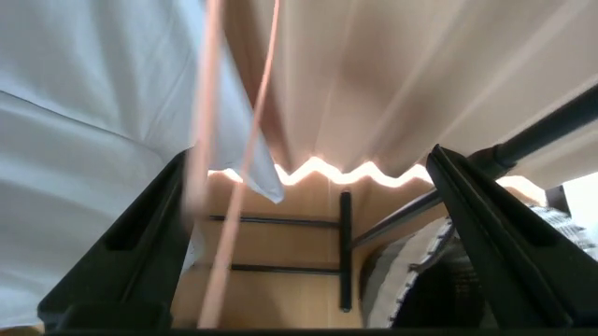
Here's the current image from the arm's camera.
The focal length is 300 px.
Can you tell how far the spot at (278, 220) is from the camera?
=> Approximately 0.966 m
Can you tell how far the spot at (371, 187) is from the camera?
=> Approximately 1.003 m
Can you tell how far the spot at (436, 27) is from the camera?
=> Approximately 0.465 m
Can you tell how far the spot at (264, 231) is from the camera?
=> Approximately 0.967 m
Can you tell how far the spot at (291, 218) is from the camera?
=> Approximately 0.979 m
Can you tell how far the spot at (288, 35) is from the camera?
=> Approximately 0.454 m
